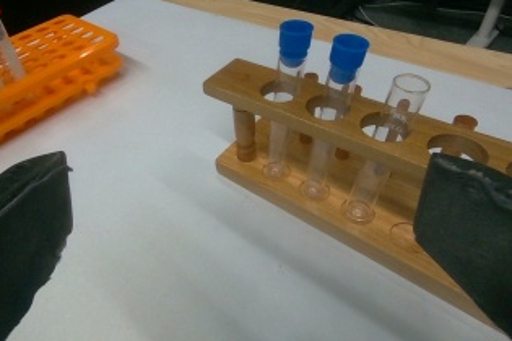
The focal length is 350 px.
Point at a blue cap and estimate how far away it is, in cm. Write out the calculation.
Location: (296, 28)
Opposite edges: (296, 20), (296, 65)
Apparent span = 65 − 20 = 45 px
Physical span ≈ 2.2 cm
Distance from the camera = focal length × physical span / apparent span = 350 × 2.2 / 45 = 17.1 cm
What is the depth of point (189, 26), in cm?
47.9
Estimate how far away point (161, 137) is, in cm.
32.0
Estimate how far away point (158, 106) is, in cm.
35.5
